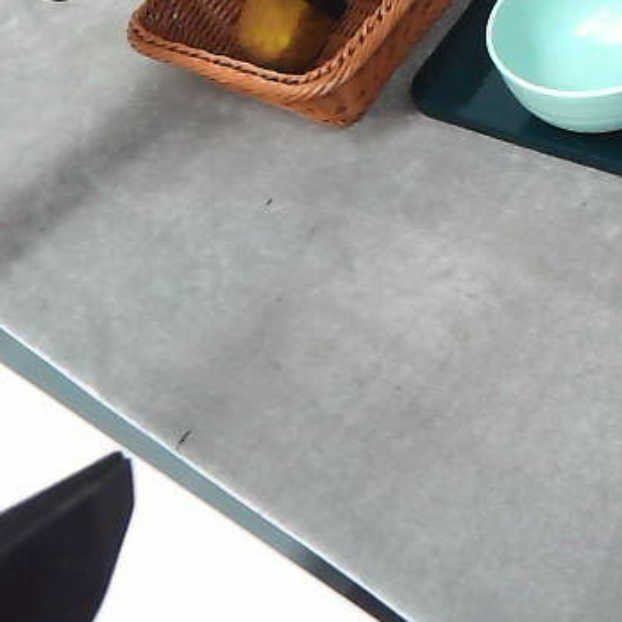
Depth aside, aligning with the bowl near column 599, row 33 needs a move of 102 mm right and 36 mm up.
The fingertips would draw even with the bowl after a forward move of 399 mm.
